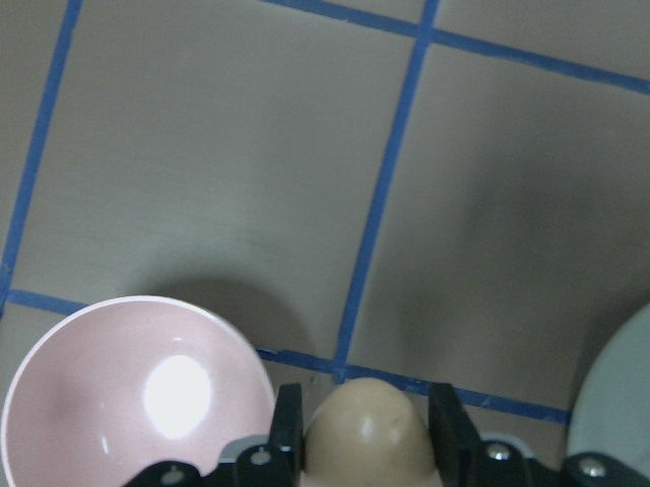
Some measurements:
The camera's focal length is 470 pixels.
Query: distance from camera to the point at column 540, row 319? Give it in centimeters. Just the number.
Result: 33.6
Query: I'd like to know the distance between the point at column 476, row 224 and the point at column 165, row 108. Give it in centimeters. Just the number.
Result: 23.8
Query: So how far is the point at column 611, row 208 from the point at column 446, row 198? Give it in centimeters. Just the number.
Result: 12.1
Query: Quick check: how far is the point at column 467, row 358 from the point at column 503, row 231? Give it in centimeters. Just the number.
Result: 9.5
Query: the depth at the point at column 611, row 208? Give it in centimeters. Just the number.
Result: 33.9
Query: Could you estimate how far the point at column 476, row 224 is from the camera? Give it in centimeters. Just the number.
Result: 33.8
